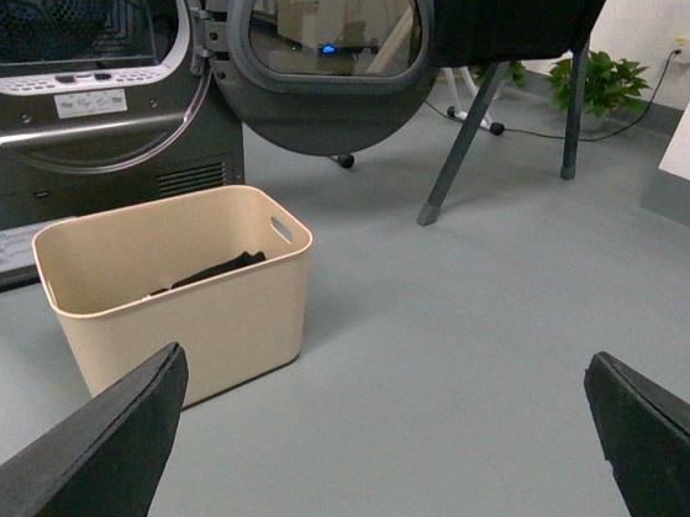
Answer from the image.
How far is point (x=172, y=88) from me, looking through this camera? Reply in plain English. Seen from the camera, point (x=172, y=88) lies at a depth of 96.3 cm.
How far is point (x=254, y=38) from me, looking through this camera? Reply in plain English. Seen from the camera, point (x=254, y=38) lies at a depth of 101.6 cm.
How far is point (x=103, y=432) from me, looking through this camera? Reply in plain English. Seen from the camera, point (x=103, y=432) lies at a depth of 7.1 cm.
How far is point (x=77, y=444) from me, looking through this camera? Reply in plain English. Seen from the camera, point (x=77, y=444) lies at a depth of 6.8 cm.
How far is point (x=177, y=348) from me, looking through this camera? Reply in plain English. Seen from the camera, point (x=177, y=348) lies at a depth of 9.6 cm.
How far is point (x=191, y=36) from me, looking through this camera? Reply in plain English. Seen from the camera, point (x=191, y=36) lies at a depth of 94.0 cm.
